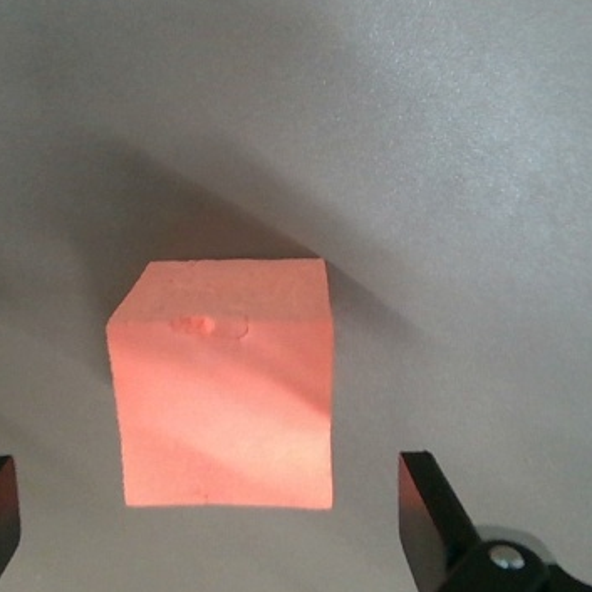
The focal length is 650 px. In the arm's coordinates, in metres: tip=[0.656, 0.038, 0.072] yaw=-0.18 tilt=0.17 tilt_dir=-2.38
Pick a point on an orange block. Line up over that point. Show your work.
Orange block: pixel (220, 346)
Spot straight below the gripper: (219, 429)
Error right in the image ~ 0.000 m
Error up in the image ~ 0.025 m
Image right, in the arm's axes = (cos(yaw), sin(yaw)) = (cos(-0.18), sin(-0.18)) = (0.984, -0.179)
Image up, in the arm's axes = (-sin(yaw), cos(yaw)) = (0.179, 0.984)
Move = error right * image right + error up * image up = 0.000 * (0.984, -0.179) + 0.025 * (0.179, 0.984) = (0.004, 0.025) m
Target = tip + move = (0.656, 0.038) + (0.004, 0.025) = (0.660, 0.063) m
Distance to move = sqrt(0.004**2 + 0.025**2) = 0.025 m
Already lined up (within 0.02 m)? 0.025 >= 0.02, so no
